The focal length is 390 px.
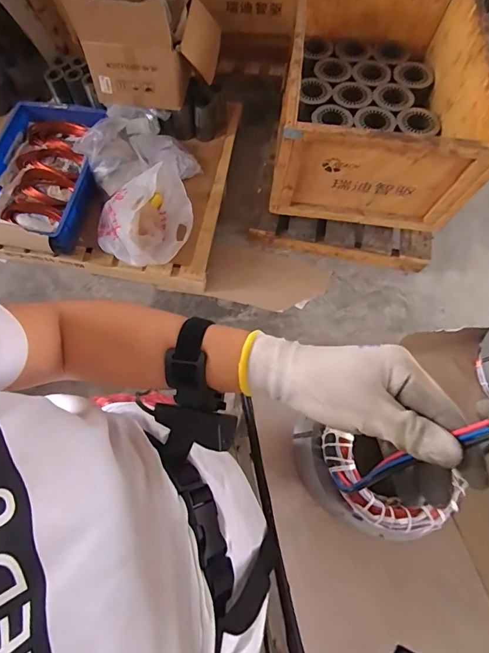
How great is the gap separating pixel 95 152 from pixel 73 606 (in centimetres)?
156.9

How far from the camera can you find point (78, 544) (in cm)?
21.5

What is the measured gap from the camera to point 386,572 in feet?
1.84

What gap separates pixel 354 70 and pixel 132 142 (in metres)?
0.99

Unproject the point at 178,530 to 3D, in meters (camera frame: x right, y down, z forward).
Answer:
(-0.054, 0.154, 0.327)

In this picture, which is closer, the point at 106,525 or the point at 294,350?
the point at 106,525

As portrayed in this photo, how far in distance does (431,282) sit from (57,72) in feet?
6.12

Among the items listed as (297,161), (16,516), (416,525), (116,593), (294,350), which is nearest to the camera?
(16,516)

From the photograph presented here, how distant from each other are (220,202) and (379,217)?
24.73 inches

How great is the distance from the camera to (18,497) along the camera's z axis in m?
0.20

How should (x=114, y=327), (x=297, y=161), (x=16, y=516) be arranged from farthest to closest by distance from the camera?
(x=297, y=161), (x=114, y=327), (x=16, y=516)

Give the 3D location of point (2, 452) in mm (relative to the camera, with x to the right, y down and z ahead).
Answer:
(-128, 64, 204)

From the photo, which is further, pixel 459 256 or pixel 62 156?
pixel 459 256

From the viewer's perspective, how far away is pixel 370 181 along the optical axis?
1.29 metres

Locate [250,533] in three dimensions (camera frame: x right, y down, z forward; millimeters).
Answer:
(2, 199, 429)

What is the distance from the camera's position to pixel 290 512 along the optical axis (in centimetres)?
56.5

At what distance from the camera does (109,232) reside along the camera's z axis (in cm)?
143.4

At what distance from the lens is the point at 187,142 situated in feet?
5.44

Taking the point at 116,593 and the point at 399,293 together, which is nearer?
the point at 116,593

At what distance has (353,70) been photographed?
61.28 inches

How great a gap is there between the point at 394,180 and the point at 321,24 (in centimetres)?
87.1

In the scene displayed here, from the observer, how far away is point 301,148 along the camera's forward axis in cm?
114.9

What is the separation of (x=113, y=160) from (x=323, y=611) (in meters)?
1.48
